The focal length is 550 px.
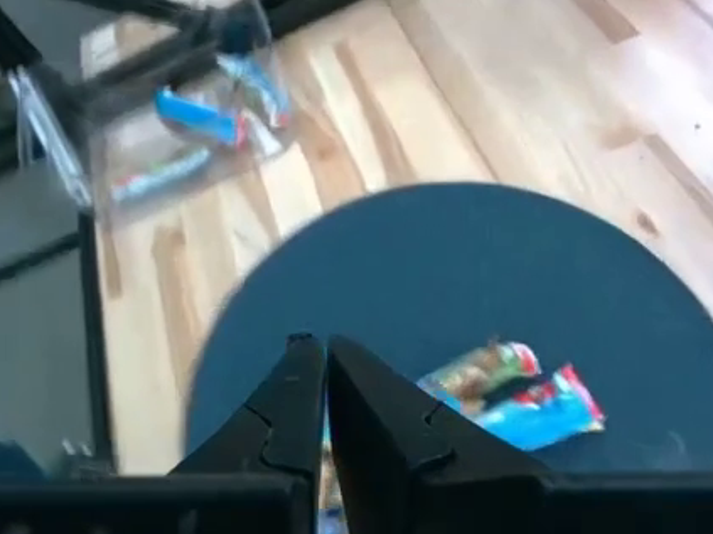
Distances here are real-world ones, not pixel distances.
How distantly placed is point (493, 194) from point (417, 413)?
408 millimetres

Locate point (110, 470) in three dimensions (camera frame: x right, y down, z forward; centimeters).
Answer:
(-19.7, 16.4, 41.6)

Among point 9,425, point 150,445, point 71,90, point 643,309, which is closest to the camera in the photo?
point 643,309

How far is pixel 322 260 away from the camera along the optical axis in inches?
18.41

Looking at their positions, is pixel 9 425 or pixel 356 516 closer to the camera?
pixel 356 516

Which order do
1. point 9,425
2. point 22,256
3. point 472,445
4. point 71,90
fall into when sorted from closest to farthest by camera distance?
1. point 472,445
2. point 71,90
3. point 9,425
4. point 22,256

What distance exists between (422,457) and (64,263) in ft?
5.948

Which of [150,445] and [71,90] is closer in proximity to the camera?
[150,445]

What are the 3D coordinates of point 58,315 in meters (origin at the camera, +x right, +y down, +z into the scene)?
(-0.892, 0.146, 1.535)

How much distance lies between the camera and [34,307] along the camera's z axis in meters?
1.573

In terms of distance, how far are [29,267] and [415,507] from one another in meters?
1.910

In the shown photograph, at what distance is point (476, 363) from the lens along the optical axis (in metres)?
0.385

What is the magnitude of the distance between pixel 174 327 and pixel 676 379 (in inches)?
14.78

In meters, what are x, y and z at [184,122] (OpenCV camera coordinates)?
(-0.178, -0.150, 0.550)

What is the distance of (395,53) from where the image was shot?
0.561 m

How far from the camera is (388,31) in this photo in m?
0.578

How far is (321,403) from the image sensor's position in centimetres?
7.6

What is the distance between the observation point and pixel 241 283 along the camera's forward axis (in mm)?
475

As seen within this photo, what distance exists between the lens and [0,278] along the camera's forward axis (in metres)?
1.660

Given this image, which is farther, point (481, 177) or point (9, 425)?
point (9, 425)

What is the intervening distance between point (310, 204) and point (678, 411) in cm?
31.0

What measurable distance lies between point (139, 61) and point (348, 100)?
27.5 cm

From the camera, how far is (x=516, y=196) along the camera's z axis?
1.496 ft
